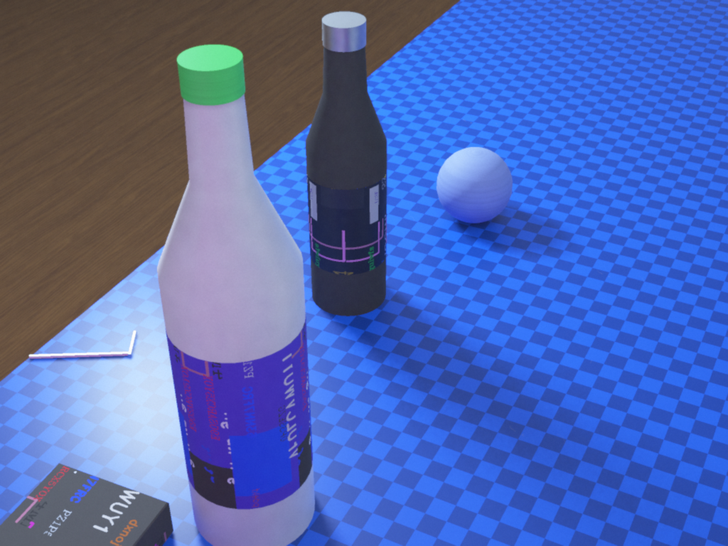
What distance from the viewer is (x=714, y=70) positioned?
1176 millimetres

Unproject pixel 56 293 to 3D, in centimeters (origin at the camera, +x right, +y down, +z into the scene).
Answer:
(-62.0, 4.2, 205.8)

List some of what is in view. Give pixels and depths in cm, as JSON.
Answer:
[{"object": "bottle", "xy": [235, 325], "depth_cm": 51.1}, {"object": "hex key", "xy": [89, 355], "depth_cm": 76.1}]

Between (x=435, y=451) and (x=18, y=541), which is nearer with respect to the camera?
(x=18, y=541)

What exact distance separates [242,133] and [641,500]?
13.88 inches

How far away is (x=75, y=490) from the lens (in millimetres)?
618

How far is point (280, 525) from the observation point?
23.80 inches

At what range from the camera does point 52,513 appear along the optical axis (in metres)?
0.60

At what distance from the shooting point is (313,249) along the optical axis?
0.78 meters

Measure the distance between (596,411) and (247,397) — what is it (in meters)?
0.28

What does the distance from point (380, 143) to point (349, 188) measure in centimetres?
4.0

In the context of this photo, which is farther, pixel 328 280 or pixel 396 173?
pixel 396 173

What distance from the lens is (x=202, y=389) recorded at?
0.54 m

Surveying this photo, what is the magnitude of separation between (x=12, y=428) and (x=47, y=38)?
2684mm

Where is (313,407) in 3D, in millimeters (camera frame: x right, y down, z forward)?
(-36, 94, 717)

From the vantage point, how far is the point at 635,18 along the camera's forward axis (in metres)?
1.31

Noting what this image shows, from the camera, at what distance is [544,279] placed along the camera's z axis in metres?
0.84

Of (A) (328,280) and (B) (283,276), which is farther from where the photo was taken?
(A) (328,280)
